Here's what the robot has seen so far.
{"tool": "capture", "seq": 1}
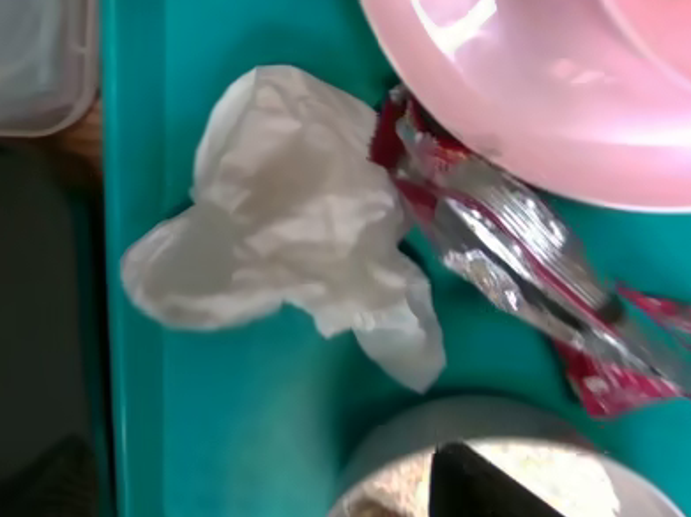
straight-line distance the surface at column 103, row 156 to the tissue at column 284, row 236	3 inches
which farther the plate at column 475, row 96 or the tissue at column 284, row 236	The plate
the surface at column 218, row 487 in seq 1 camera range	9 inches
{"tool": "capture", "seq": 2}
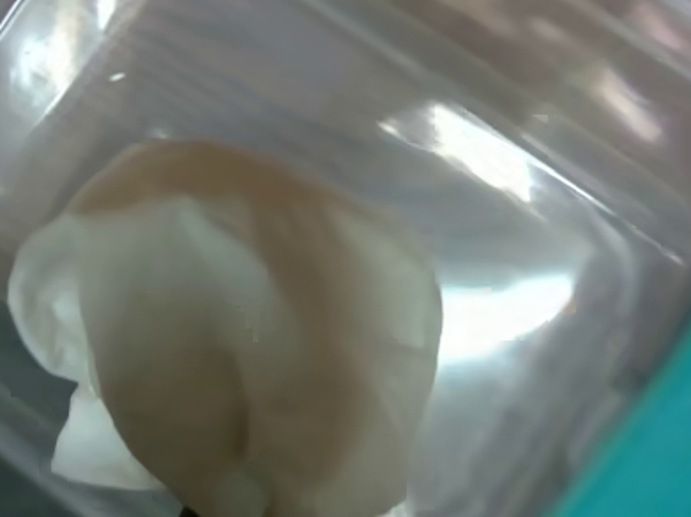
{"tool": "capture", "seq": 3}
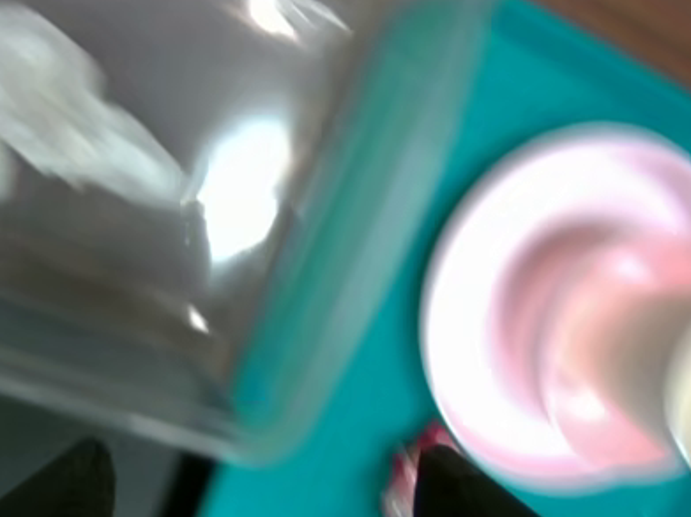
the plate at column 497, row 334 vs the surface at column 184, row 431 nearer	The surface at column 184, row 431
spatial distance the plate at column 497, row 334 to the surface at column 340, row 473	4 inches
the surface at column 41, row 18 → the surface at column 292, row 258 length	6 inches
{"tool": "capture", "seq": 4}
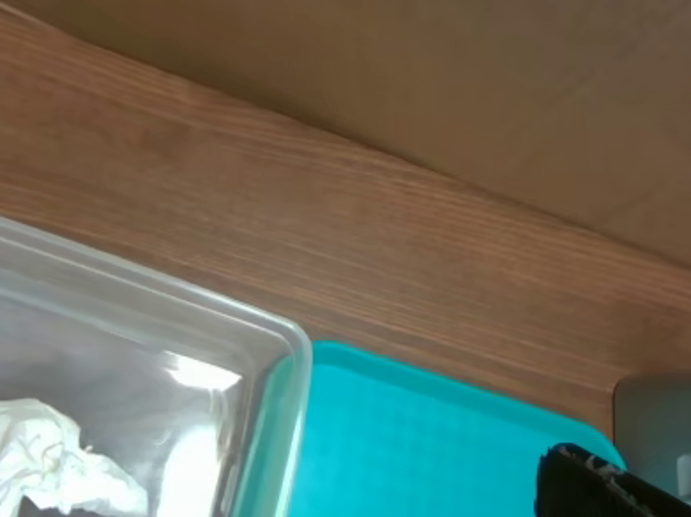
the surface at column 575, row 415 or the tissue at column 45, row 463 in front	The tissue at column 45, row 463
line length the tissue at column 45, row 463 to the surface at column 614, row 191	19 inches
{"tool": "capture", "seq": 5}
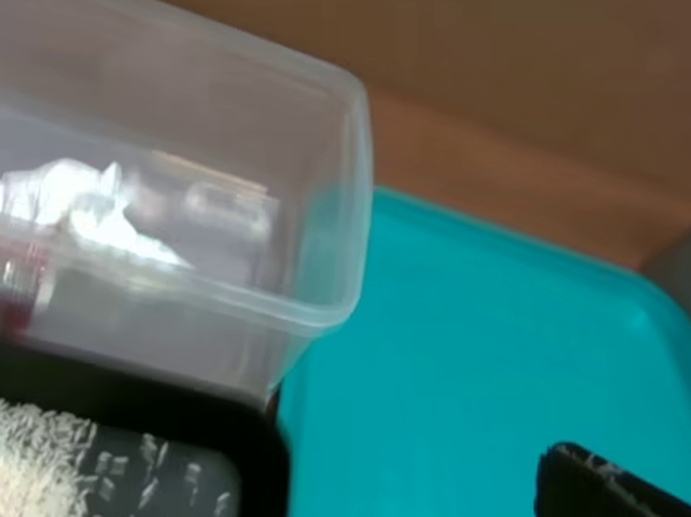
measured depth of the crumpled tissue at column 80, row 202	10 inches
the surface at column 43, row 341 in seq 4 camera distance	14 inches
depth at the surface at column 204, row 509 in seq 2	3 inches
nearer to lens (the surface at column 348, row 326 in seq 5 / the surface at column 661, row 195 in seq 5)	The surface at column 348, row 326 in seq 5
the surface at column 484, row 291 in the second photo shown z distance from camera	10 inches
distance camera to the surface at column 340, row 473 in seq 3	12 inches
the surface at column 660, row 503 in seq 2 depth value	10 inches
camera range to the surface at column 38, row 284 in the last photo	8 inches
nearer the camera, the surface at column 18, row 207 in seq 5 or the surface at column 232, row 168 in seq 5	The surface at column 18, row 207 in seq 5
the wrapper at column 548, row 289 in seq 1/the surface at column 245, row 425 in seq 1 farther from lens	The surface at column 245, row 425 in seq 1
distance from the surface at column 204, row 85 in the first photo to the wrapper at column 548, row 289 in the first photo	5 inches
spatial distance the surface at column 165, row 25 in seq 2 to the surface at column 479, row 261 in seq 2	7 inches
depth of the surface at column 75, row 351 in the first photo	8 inches
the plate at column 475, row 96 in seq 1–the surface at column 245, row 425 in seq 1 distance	6 inches
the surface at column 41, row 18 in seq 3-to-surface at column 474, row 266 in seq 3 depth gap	3 inches
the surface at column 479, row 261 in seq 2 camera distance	10 inches
